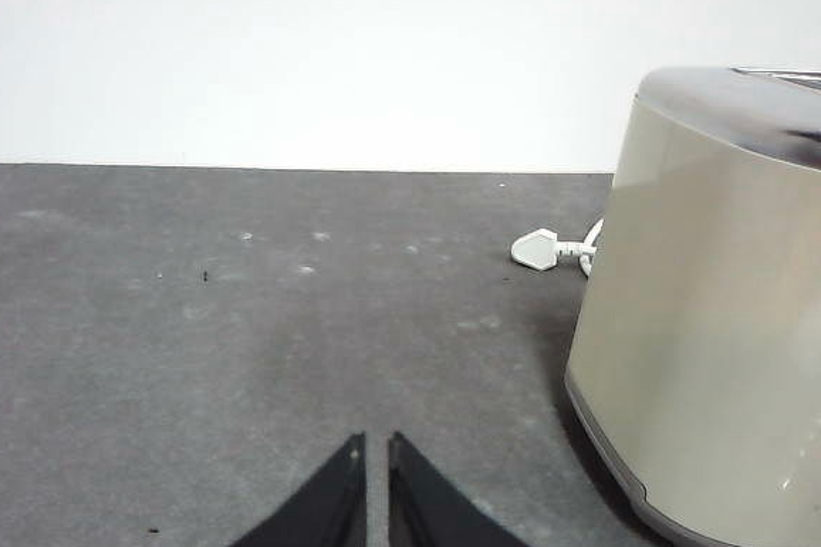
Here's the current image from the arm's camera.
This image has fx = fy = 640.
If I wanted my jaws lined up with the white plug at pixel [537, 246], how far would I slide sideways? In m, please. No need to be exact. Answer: right 0.13
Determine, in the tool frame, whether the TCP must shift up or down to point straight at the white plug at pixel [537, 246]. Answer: down
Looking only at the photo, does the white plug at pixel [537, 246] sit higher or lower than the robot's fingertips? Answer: higher
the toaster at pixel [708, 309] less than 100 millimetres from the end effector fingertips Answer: no
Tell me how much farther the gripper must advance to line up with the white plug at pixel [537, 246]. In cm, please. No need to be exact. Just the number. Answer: 42
